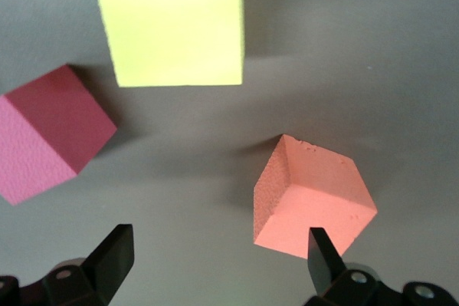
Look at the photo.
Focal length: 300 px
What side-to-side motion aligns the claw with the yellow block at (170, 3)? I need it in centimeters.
Close to 2.0 cm left.
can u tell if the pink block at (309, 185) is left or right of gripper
Looks like right.
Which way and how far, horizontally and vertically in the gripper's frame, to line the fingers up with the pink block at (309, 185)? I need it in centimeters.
It's 5.3 cm right and 2.6 cm up in the gripper's frame.
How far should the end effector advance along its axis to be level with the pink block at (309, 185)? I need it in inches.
0.8 in along the approach axis.
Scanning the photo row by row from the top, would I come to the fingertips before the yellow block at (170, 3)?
No.
